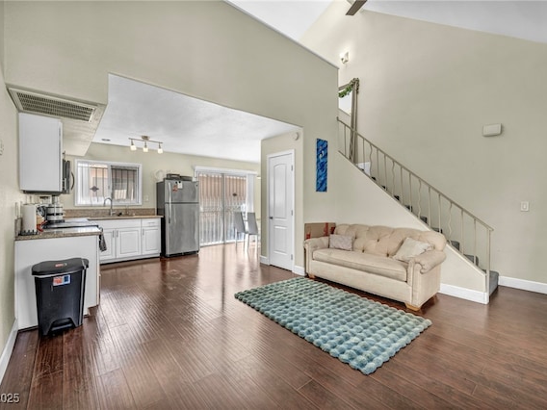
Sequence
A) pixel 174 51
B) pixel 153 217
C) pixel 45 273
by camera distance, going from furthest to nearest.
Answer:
pixel 153 217
pixel 174 51
pixel 45 273

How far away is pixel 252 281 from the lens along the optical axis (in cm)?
387

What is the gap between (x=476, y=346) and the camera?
214cm

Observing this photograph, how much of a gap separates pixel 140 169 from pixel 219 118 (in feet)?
10.3

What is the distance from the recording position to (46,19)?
223cm

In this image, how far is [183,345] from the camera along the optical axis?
215cm

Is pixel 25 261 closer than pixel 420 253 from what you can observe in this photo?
Yes

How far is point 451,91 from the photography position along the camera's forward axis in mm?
4237

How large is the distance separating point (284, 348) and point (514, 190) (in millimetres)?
4018

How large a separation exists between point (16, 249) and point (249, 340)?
2334 mm

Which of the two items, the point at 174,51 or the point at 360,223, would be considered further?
the point at 360,223

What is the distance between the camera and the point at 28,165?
2.55 m

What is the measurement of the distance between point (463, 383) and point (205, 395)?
1.74 m

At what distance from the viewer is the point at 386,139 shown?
523 cm

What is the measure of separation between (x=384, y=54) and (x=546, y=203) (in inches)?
156

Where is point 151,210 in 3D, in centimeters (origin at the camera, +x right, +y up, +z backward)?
(-293, -13, -599)

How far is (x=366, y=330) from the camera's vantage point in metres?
2.35

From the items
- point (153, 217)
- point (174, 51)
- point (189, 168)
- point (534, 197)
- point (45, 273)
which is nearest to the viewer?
point (45, 273)

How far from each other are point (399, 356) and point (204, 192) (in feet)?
19.7

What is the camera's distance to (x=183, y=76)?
9.66 feet

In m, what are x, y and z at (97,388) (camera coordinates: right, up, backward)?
(-1.16, -1.21, -1.65)

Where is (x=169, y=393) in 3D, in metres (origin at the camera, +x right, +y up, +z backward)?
(-0.67, -1.21, -1.60)

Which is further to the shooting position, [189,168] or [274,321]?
[189,168]
